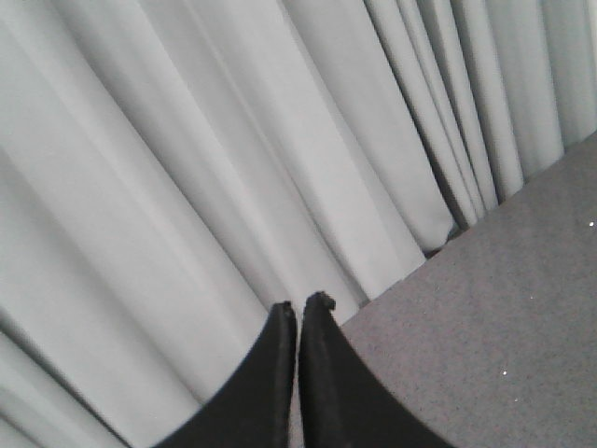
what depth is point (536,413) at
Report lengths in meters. 0.535
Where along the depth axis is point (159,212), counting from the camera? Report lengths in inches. 23.0
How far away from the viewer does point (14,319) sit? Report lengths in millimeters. 536
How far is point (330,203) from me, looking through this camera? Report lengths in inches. 27.9
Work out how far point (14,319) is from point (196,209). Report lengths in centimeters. 24.7
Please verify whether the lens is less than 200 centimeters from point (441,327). Yes
